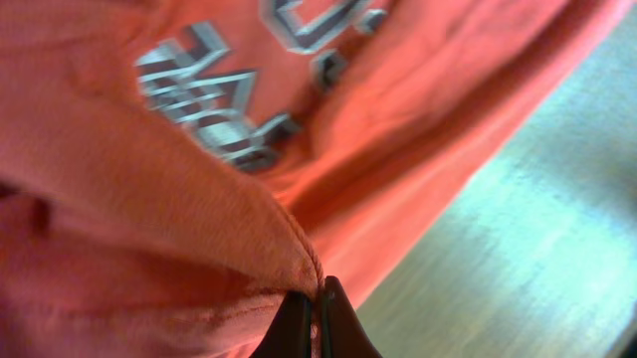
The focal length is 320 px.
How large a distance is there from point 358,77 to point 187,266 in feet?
0.353

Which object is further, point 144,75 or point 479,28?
point 479,28

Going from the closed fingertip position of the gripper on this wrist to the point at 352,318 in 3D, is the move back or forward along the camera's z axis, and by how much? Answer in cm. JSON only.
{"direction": "back", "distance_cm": 2.7}

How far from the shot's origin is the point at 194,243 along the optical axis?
11.7 centimetres

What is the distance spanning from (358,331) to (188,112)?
0.115 metres

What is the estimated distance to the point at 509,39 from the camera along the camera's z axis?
0.544ft

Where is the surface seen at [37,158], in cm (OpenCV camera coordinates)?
(-10.1, -0.8, 11.4)

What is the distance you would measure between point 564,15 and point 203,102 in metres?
0.193

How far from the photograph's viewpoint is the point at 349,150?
0.150m

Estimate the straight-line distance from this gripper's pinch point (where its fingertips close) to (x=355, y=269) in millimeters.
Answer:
68

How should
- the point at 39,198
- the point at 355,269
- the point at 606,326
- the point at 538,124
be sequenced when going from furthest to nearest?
1. the point at 606,326
2. the point at 538,124
3. the point at 355,269
4. the point at 39,198

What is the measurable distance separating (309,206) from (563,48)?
0.156 m

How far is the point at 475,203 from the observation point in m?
0.196

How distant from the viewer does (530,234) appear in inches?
8.39

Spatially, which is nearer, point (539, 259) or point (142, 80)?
point (142, 80)

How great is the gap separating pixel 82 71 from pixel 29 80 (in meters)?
0.017

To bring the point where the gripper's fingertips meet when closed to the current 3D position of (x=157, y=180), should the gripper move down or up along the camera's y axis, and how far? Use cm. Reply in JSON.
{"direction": "up", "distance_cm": 3.3}

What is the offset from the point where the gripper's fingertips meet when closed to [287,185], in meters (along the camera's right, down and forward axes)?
(-0.013, -0.031, 0.047)

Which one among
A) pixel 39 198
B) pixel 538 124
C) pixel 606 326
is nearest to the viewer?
pixel 39 198

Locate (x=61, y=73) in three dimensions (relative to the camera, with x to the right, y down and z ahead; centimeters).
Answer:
(-9.7, -4.0, 12.0)

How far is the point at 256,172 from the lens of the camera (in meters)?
0.147

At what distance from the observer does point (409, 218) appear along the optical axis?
6.54 inches

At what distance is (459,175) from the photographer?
0.568 feet

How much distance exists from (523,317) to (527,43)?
0.594ft

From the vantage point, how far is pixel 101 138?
0.392 ft

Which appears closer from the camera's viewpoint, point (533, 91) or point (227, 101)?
point (227, 101)

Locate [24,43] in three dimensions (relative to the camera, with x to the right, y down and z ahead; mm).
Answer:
(-107, -49, 116)
